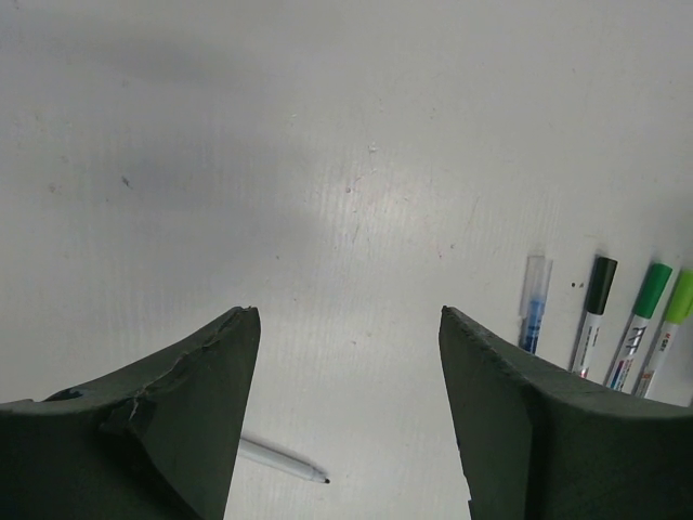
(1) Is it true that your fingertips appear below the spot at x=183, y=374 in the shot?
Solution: No.
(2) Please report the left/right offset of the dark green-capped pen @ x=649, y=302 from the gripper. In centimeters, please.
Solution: Should be 22.4cm to the right.
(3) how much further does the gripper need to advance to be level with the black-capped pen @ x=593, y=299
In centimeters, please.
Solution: Looks like 9.5cm.
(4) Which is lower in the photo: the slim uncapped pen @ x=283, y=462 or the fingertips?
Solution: In the photo, the slim uncapped pen @ x=283, y=462 appears lower than the fingertips.
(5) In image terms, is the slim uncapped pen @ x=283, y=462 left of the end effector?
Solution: yes
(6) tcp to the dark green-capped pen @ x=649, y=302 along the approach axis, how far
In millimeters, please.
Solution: 100mm.
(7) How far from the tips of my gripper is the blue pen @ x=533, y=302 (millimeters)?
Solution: I estimate 195mm.
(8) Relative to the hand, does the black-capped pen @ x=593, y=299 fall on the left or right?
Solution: From what I can see, right.
